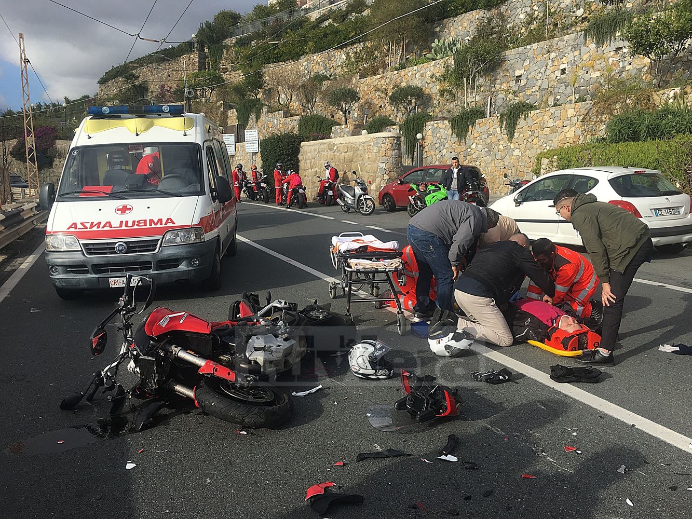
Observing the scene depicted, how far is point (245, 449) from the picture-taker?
3.58 m

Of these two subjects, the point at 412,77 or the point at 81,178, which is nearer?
the point at 81,178

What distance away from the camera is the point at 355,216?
18.8 m

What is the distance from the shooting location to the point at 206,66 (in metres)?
63.7

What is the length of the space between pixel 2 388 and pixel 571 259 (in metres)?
5.48

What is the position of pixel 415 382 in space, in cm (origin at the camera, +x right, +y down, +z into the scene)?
(52, 92, 416)

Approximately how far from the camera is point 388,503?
2.97 metres

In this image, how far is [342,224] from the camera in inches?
639

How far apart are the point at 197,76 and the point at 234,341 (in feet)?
198

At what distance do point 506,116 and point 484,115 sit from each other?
244cm

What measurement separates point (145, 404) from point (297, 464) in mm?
1491

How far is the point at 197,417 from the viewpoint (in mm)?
4062

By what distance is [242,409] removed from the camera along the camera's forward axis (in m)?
3.78

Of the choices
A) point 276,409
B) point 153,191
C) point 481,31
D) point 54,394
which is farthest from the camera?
point 481,31

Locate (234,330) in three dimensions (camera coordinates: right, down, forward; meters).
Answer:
(-0.89, 0.57, 4.49)

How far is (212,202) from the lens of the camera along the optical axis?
8.09m

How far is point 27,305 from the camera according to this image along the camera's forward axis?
7.57 metres

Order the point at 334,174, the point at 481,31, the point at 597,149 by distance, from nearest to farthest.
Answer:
the point at 597,149
the point at 334,174
the point at 481,31

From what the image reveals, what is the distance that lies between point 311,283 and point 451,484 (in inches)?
217

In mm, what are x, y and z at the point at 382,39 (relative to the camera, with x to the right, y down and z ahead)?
(2461, -14712, 37250)

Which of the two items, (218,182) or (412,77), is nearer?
(218,182)

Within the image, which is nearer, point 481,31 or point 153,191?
point 153,191

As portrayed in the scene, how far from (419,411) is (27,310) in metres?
5.83
